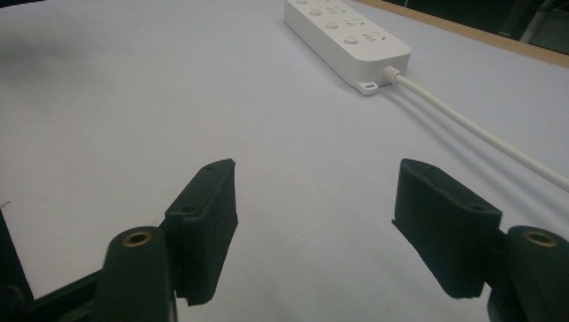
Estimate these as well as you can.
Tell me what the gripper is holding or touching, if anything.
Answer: The gripper isn't holding anything; its jaws are open and empty.
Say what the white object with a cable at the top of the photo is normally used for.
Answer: Powering several electrical devices
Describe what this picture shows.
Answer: Two dark gripper jaws are open above a pale tabletop, with a white power strip and its cable lying farther back.
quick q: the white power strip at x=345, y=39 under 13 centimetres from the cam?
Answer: nope
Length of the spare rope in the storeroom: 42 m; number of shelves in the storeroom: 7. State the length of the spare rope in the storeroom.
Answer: The spare rope in the storeroom is 42 m long.
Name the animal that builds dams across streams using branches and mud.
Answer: The beaver builds dams across streams using branches and mud.
